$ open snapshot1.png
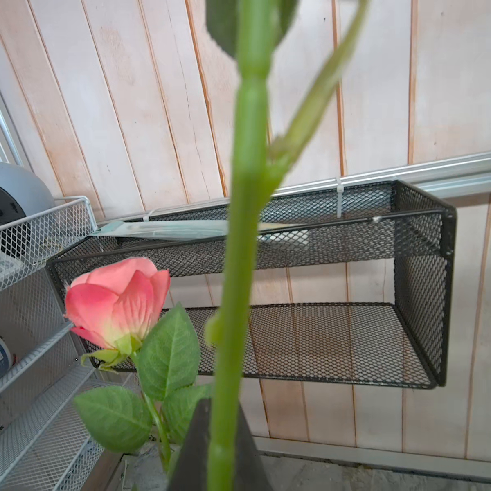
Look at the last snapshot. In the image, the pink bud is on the left.
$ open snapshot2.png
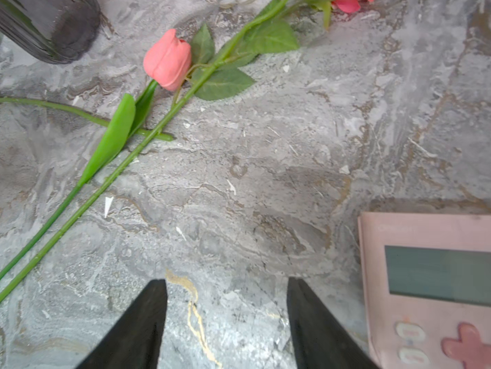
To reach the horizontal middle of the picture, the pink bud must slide right.
